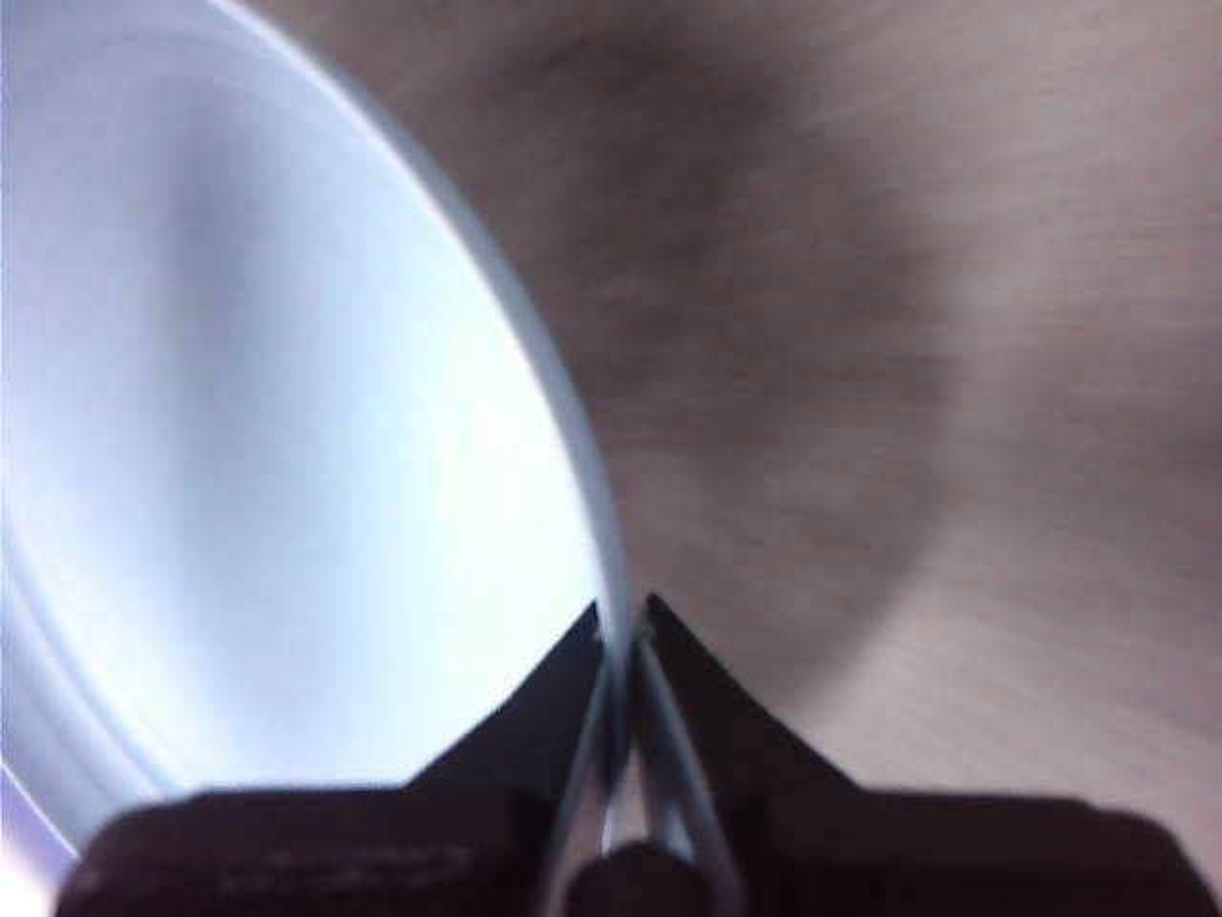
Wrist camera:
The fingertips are 0.06 m off the table.
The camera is 0.18 m above the table.
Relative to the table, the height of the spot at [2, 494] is 0.05 m.
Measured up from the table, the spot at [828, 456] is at 0.00 m.
